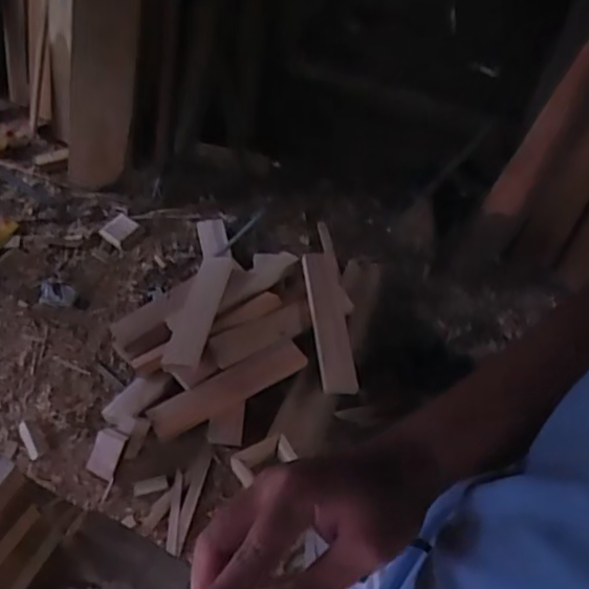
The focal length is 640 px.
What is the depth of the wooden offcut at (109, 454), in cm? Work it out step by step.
Endpoints: (115, 430), (98, 477)
Physical size ≈ 11.5 cm
Size in the image = √((115 − 98)² + (477 − 430)²) = 50 px
Depth = focal length × physical size ÷ size in the image = 640 × 11.5 ÷ 50 = 147.2 cm
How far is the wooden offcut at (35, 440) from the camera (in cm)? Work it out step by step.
Endpoints: (22, 419), (39, 457)
Physical size ≈ 9.7 cm
Size in the image = √((39 − 22)² + (457 − 419)²) = 42 px
Depth = focal length × physical size ÷ size in the image = 640 × 9.7 ÷ 42 = 147.8 cm
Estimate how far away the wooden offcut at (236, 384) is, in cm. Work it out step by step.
Endpoints: (152, 429), (300, 350)
Physical size ≈ 40.1 cm
Size in the image = √((300 − 152)² + (429 − 350)²) = 168 px
Depth = focal length × physical size ÷ size in the image = 640 × 40.1 ÷ 168 = 152.8 cm
